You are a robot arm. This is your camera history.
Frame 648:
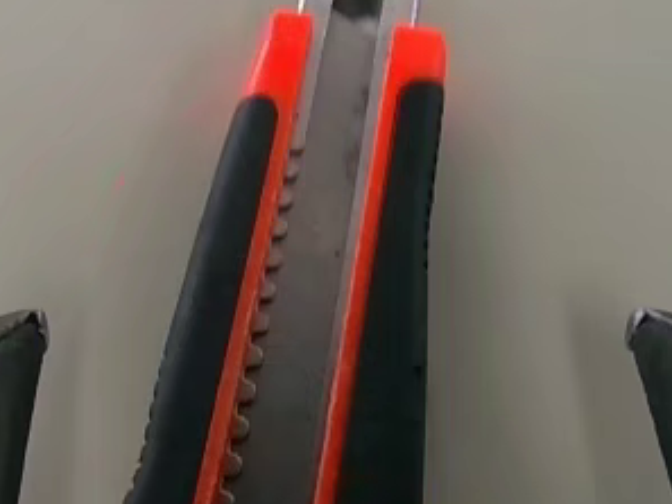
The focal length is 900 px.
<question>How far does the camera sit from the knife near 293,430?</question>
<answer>100 mm</answer>
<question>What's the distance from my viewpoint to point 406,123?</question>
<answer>121 mm</answer>
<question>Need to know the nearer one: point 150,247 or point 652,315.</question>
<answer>point 652,315</answer>
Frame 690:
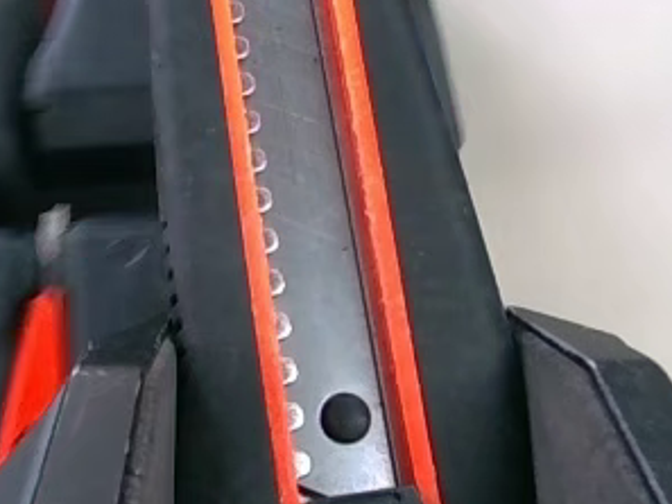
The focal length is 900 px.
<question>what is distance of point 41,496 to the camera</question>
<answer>64 mm</answer>
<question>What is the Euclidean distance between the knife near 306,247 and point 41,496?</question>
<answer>50 mm</answer>
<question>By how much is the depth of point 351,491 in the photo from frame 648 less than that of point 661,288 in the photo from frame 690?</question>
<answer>96 mm</answer>
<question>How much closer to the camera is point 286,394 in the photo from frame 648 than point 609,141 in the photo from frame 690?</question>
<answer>106 mm</answer>
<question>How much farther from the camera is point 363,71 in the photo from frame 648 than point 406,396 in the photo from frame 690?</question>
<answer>34 mm</answer>
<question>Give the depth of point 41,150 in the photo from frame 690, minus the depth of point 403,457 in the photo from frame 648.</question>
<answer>86 mm</answer>
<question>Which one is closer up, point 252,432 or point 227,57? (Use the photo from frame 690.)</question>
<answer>point 252,432</answer>
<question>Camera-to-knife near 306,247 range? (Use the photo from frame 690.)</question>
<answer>107 mm</answer>
